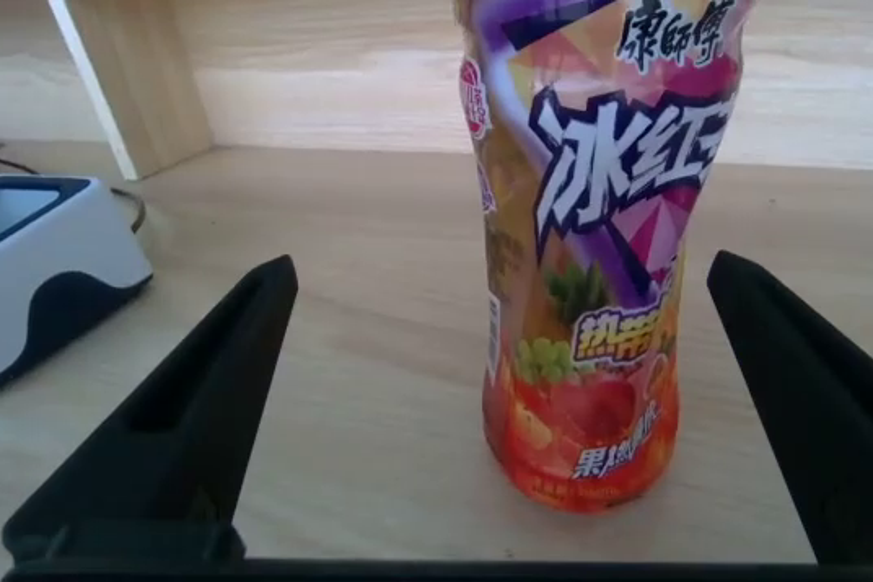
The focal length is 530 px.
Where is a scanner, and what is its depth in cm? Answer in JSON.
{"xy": [21, 279], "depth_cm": 24.8}
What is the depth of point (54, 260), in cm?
26.3
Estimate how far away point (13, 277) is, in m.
0.244
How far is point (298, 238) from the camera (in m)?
0.360
